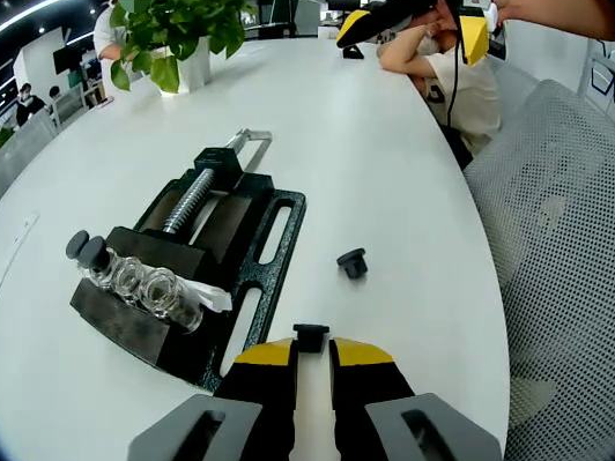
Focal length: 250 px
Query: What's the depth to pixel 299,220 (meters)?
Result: 0.179 metres
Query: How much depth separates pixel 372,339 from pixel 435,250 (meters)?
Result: 0.040 metres
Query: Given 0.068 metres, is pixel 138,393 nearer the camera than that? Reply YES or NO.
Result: NO
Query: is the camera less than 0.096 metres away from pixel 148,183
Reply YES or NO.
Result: NO
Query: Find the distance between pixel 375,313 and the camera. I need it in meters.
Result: 0.135 metres
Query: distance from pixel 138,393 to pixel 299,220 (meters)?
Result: 0.164 metres
